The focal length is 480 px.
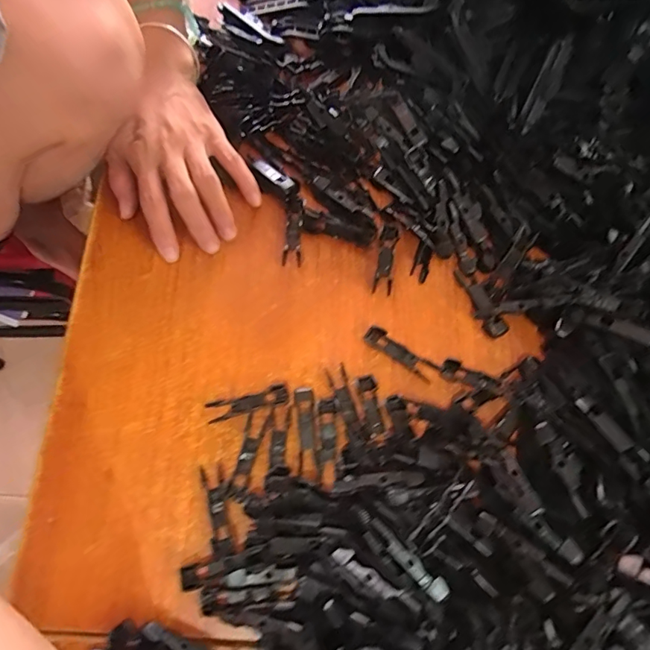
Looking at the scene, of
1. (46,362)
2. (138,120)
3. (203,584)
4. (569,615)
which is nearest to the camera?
(569,615)

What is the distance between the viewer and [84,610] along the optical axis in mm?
280

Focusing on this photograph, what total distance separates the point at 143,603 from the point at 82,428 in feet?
0.38

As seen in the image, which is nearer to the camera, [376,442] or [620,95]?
[376,442]

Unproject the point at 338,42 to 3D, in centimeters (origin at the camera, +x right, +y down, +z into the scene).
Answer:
(1.1, -23.8, 39.9)

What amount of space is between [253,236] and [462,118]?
0.19 meters

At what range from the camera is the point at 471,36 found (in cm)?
35.8

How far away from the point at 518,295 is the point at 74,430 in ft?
1.05

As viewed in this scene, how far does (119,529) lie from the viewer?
297 mm

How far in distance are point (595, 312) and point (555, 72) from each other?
188 millimetres

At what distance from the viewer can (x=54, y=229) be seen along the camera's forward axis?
519 millimetres

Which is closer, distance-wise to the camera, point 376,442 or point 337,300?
point 376,442

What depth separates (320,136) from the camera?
375mm

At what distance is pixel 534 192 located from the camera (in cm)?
34.3

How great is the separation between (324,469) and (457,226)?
7.74 inches

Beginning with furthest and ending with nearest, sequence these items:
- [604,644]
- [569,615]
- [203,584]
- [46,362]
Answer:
1. [46,362]
2. [203,584]
3. [569,615]
4. [604,644]

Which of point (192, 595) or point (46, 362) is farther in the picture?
point (46, 362)

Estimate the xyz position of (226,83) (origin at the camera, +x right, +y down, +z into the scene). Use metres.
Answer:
(-0.080, -0.196, 0.386)

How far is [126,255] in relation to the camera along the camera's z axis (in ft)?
1.15

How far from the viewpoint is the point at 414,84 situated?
38.1cm

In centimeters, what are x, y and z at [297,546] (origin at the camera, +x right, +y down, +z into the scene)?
(-1.7, 13.2, 28.2)

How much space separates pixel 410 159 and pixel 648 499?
0.888 ft

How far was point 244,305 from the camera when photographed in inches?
13.56
